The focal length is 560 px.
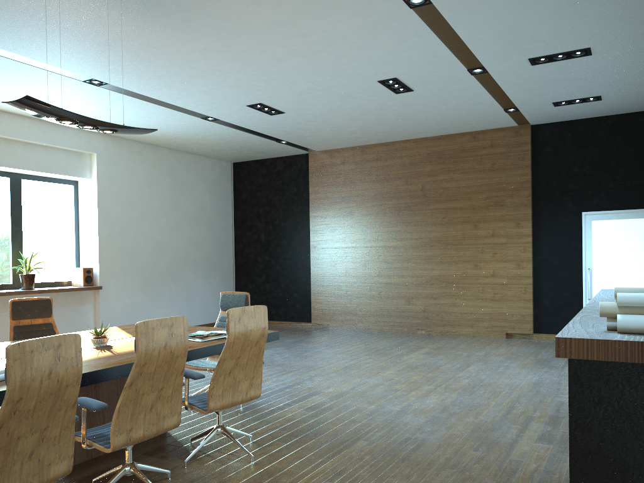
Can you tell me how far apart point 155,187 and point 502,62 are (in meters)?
6.90

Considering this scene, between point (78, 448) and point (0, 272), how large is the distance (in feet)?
19.1

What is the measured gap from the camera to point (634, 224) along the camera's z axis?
8.93 meters

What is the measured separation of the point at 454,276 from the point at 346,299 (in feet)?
7.46

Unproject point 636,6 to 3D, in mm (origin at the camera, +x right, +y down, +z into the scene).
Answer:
(2873, -2384, 5095)

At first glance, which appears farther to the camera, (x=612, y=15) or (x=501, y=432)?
(x=612, y=15)

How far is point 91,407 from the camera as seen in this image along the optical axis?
3071 mm

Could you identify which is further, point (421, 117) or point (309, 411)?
point (421, 117)

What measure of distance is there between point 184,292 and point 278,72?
6.02m

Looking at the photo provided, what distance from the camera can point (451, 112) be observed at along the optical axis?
28.5 feet

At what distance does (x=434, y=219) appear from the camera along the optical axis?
10.4 metres

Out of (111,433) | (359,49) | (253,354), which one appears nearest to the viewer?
(111,433)

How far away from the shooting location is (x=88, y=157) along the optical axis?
966 centimetres

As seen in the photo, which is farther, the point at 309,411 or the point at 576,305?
the point at 576,305

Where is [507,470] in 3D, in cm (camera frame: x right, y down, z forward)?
(126, 138, 378)

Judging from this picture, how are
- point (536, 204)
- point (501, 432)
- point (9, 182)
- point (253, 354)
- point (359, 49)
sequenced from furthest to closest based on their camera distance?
point (536, 204) → point (9, 182) → point (359, 49) → point (501, 432) → point (253, 354)

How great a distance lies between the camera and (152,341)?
3.18 meters

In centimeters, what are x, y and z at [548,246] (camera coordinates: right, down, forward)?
(388, -35, 955)

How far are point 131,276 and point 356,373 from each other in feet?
17.1

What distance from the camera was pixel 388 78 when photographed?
23.1ft

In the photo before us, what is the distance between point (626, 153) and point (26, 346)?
9.25 metres

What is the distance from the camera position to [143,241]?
10541mm

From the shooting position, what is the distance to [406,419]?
4.99 meters
